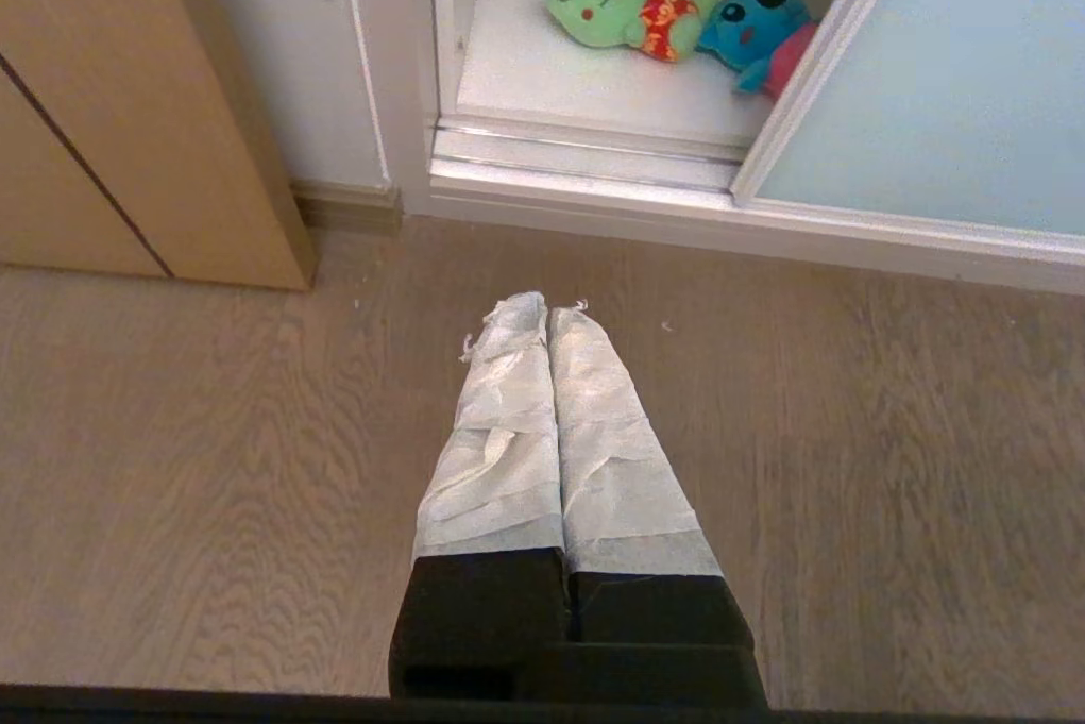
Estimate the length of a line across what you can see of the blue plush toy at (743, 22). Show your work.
Physical size ≈ 9.2 cm
Edges: (717, 5), (779, 47)
Apparent size = √((779 − 717)² + (47 − 5)²) = 75 px
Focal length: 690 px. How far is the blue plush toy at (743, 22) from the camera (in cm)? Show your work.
Depth = focal length × physical size / apparent size = 690 × 9.2 / 75 = 84.6 cm
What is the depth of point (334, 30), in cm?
60.2
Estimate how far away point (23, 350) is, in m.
0.80
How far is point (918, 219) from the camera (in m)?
0.79
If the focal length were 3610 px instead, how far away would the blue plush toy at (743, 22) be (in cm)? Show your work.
Depth = focal length × physical size / apparent size = 3610 × 9.2 / 75 = 442.8 cm
